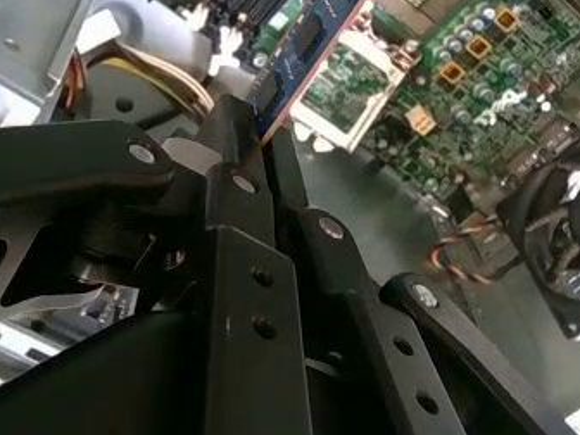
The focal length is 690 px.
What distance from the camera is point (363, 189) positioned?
0.376 m

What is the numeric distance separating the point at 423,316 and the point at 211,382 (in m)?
0.051

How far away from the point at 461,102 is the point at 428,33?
0.047m

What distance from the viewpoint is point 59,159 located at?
95 millimetres

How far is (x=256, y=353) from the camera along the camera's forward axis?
0.078 m

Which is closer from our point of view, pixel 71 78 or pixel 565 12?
pixel 71 78

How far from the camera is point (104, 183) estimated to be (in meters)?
0.097

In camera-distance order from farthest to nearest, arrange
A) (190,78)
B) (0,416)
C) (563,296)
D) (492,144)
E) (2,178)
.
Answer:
(492,144), (190,78), (563,296), (2,178), (0,416)

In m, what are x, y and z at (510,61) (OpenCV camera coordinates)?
(0.115, -0.083, 0.367)

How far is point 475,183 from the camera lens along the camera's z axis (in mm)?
406

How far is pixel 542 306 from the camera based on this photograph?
1.129ft

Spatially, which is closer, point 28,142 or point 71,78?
point 28,142

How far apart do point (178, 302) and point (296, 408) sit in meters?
0.031

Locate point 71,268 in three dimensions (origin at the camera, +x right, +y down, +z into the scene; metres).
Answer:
(-0.034, 0.008, 0.104)

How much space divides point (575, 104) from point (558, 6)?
0.058 metres

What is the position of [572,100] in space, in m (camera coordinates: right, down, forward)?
(0.153, -0.064, 0.384)

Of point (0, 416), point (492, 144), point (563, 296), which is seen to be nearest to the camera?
point (0, 416)

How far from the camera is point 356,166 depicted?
391 mm

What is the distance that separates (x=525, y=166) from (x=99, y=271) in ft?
1.135

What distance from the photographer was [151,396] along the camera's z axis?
7.5 cm

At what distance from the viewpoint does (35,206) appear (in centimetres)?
8.8

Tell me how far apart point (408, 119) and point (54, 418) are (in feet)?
1.100

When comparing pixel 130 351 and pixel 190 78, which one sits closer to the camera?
pixel 130 351
